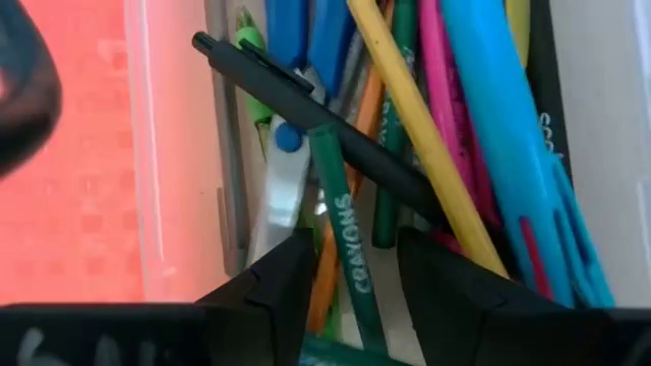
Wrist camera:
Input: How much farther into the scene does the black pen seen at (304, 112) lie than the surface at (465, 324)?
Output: around 1.3 inches
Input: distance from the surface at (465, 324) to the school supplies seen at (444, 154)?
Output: around 1.6 inches
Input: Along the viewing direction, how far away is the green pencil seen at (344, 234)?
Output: around 3.7 inches
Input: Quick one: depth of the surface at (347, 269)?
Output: around 3.7 inches
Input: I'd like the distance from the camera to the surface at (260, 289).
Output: around 2.6 inches
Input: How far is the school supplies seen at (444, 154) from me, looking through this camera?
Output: around 3.4 inches
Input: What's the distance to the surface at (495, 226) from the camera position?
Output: around 3.4 inches
